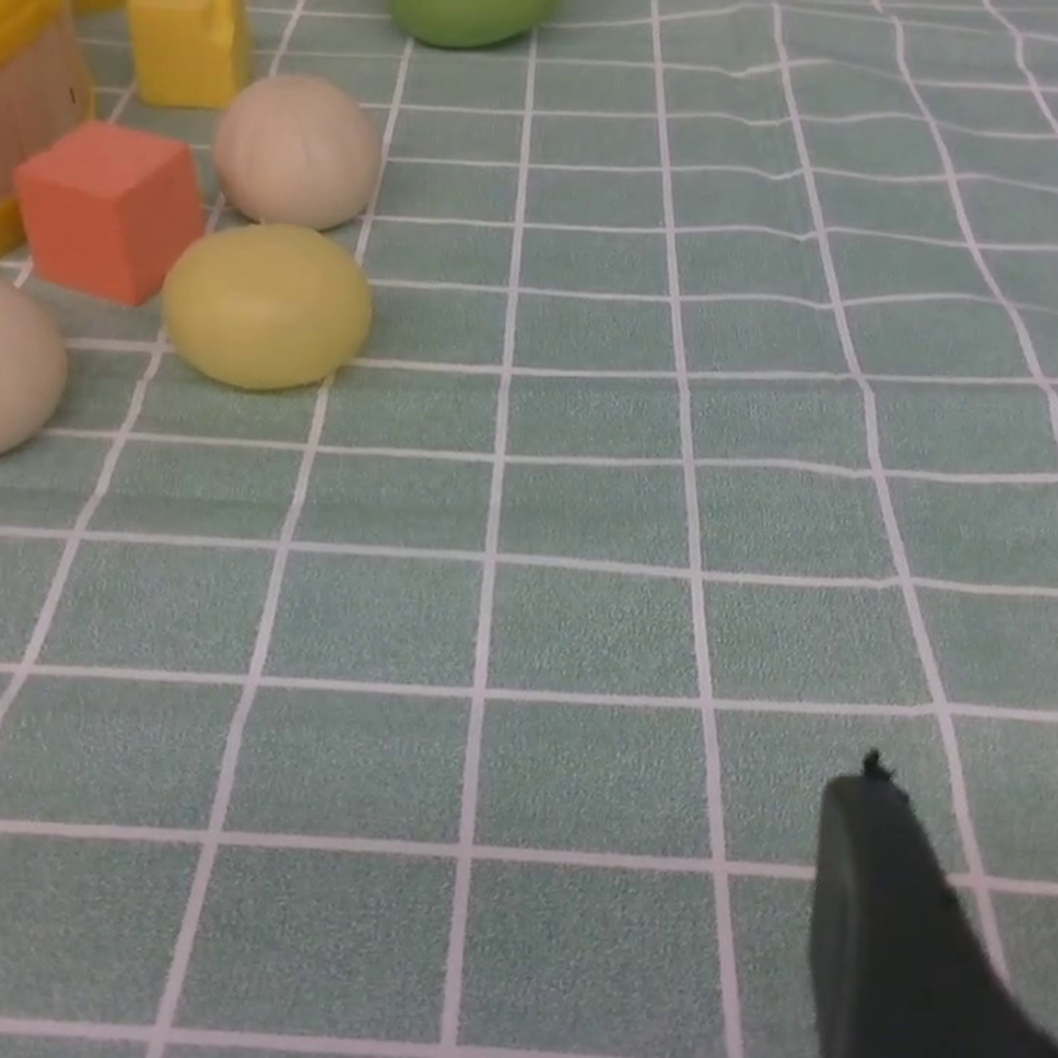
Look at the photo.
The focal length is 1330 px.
i wonder if the yellow bun is wider than 8.9 centimeters
No.
What is the distance between the camera and the yellow bun? (in centimetres)
Maybe 34.1 centimeters.
